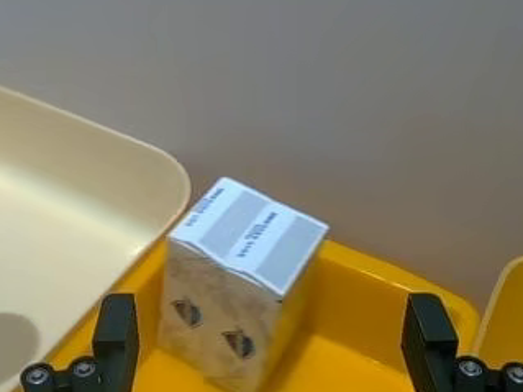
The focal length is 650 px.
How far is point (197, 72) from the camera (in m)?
0.390
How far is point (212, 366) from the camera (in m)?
0.373
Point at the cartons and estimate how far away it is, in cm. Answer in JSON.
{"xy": [243, 284], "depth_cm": 32.1}
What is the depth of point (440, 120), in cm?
32.7
